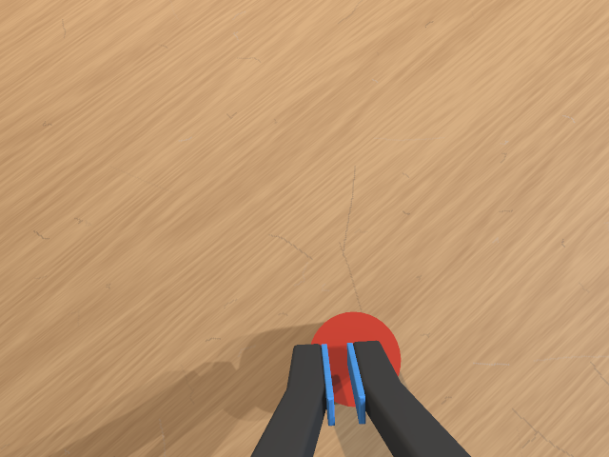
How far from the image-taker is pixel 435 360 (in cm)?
19.9

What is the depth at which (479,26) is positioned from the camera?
242 mm

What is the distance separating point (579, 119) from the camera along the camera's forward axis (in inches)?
8.89

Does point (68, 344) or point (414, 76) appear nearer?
point (68, 344)

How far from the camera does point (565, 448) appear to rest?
188 mm

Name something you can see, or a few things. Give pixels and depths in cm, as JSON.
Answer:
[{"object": "cylinder", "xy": [353, 332], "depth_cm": 17.6}]

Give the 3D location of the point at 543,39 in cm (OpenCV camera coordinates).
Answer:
(11.9, -9.4, 23.8)

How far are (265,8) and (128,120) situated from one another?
0.092m

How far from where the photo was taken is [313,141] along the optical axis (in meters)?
0.229

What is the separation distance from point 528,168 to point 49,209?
0.224 metres

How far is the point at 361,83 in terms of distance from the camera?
0.775ft

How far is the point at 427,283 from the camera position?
208 mm

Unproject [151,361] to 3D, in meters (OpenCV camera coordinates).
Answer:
(-0.065, 0.057, 0.204)

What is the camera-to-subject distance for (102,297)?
0.697 ft

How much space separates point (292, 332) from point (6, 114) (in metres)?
0.180

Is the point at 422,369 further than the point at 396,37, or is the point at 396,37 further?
the point at 396,37

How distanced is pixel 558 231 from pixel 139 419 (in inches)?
7.75
